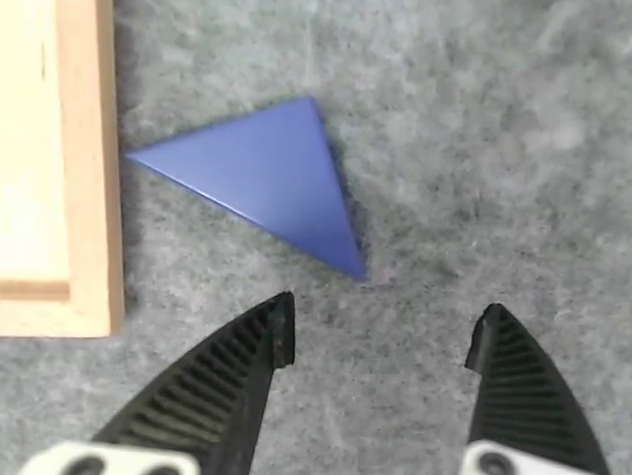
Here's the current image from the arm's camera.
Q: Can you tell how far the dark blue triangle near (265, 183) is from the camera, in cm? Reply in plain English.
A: The distance from the camera to the dark blue triangle near (265, 183) is 11.8 cm.
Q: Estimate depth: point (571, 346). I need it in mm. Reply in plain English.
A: Measured from the camera, point (571, 346) is 139 mm away.
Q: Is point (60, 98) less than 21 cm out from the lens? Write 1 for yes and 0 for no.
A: 1
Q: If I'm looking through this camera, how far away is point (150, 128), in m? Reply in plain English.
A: Relative to the camera, point (150, 128) sits at a depth of 0.122 m.
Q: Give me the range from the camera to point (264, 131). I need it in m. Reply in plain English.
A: The estimated depth of point (264, 131) from the camera is 0.116 m.
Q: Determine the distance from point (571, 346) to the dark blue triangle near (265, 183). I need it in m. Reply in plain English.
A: Measured point to point, point (571, 346) and the dark blue triangle near (265, 183) are 0.101 m apart.
